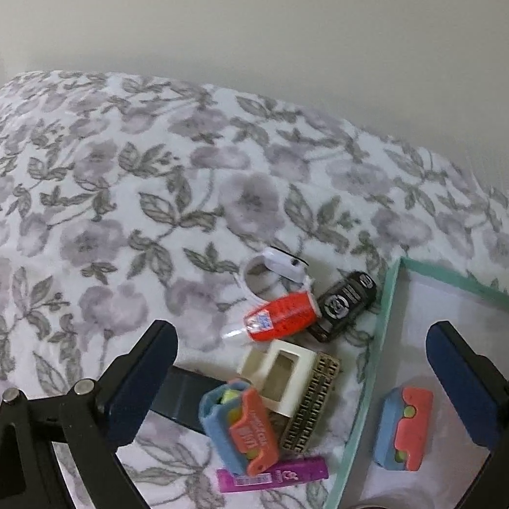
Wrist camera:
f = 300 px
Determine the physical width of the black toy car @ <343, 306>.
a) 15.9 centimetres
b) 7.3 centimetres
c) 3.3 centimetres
c) 3.3 centimetres
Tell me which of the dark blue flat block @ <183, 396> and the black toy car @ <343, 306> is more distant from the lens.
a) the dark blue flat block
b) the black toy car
b) the black toy car
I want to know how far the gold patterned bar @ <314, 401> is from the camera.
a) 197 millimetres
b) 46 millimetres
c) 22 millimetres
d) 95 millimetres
a) 197 millimetres
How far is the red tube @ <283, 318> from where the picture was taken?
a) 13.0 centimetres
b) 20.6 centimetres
b) 20.6 centimetres
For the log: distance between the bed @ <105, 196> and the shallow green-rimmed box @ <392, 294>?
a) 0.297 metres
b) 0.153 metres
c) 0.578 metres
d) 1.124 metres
a) 0.297 metres
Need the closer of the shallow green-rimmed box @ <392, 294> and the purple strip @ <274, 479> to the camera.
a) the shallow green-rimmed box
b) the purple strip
b) the purple strip
